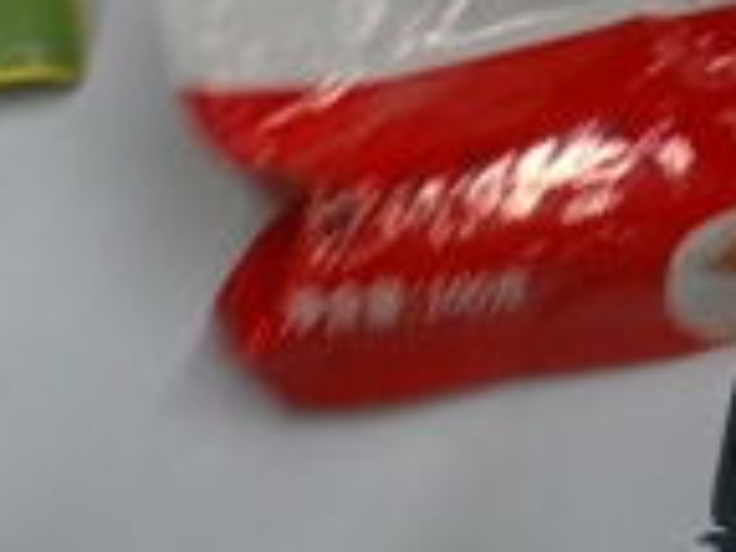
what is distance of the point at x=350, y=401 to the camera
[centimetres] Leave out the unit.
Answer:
18.2
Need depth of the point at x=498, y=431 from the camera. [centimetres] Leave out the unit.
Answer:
18.3
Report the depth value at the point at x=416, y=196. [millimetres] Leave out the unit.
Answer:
175
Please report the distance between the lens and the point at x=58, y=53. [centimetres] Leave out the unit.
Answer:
22.2
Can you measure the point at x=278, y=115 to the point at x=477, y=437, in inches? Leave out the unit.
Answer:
2.4
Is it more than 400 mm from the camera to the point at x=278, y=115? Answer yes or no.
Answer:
No.
